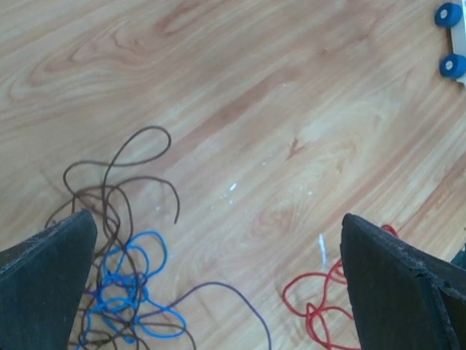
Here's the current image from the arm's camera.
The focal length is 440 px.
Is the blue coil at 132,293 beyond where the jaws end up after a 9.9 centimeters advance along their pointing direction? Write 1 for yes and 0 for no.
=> 0
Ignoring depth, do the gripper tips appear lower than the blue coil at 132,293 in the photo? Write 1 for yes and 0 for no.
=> 0
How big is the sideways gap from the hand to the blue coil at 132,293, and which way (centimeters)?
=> 6.4 centimeters to the left
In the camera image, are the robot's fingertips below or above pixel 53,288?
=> above
